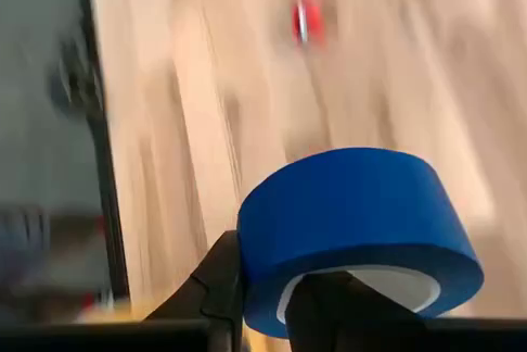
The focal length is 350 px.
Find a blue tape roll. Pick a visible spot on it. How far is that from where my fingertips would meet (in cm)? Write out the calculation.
Where the fingertips would meet: at (264, 244), depth ≈ 10.9 cm
Blue tape roll: at (350, 211), depth ≈ 7.7 cm
Ahead = object depth − fingertip depth = 7.7 − 10.9 = -3.2 cm
Right of the fingertips ≈ 1.6 cm
Down from the fingertips ≈ -1.3 cm
Total distance = √(ahead² + right² + down²) = √((-3.2)² + 1.6² + (-1.3)²) = 3.8 cm
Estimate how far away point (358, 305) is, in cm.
6.2
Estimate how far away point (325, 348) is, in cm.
6.4
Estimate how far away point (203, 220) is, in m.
0.328
